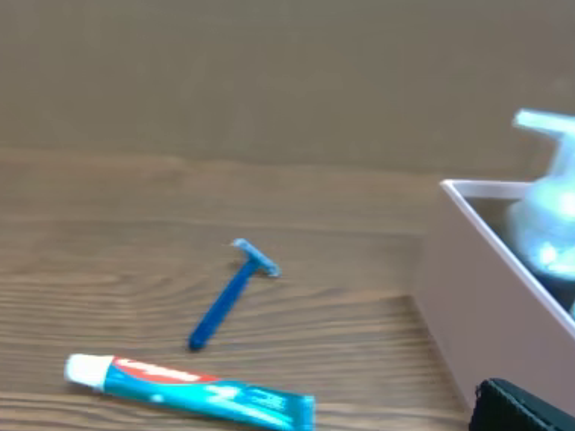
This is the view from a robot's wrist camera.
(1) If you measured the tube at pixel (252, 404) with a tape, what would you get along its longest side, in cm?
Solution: 14.6 cm
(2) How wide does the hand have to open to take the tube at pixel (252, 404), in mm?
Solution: 20 mm
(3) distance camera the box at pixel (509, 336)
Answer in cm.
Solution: 26.1 cm
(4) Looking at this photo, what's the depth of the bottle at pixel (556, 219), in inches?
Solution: 10.6 in
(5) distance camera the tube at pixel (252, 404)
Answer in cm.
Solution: 27.8 cm
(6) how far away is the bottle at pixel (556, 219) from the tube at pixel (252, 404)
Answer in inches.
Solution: 7.8 in
